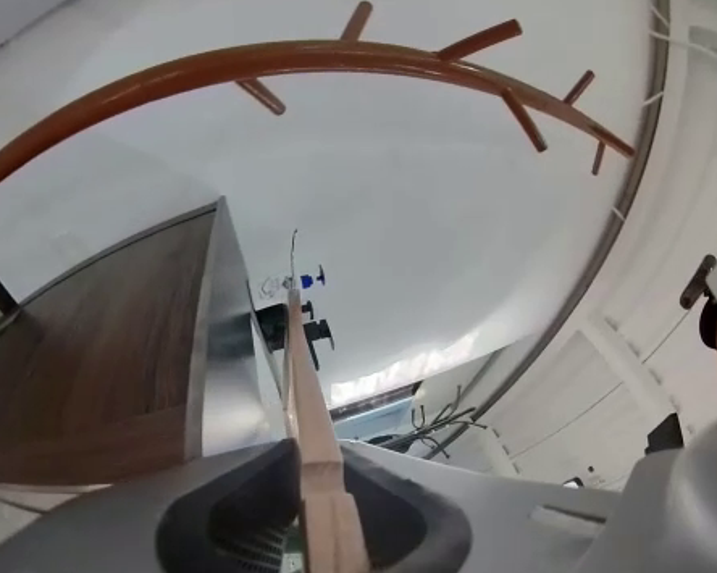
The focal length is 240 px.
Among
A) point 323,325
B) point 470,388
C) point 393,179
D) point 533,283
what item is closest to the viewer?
point 393,179

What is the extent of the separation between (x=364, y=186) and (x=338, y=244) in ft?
0.492

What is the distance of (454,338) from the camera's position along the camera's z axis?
1.157 meters

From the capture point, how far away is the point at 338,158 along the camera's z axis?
48.9cm

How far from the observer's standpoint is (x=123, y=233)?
0.362 meters

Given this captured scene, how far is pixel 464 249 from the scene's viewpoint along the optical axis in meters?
0.804

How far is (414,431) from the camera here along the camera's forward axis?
117.1 centimetres

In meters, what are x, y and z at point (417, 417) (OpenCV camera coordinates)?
(0.691, 1.399, 2.451)

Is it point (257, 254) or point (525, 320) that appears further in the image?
point (525, 320)

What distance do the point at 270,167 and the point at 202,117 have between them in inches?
6.11

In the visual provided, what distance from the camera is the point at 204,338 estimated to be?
0.140m

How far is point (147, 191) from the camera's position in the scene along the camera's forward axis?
0.352 m

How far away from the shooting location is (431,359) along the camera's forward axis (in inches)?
47.55

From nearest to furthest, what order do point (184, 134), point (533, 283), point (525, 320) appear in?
point (184, 134)
point (533, 283)
point (525, 320)

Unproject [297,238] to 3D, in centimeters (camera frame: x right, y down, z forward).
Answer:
(-13.7, -11.5, 55.3)

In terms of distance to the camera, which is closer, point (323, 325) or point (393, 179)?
point (393, 179)

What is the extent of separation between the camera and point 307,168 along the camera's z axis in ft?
1.557

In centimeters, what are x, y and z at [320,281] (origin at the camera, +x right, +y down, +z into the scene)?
(-8.5, -1.2, 55.3)

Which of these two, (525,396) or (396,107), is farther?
(525,396)

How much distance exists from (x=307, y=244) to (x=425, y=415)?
2681 mm

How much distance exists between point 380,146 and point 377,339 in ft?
2.112

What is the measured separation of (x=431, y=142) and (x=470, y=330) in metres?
0.908

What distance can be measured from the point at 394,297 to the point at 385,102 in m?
0.542
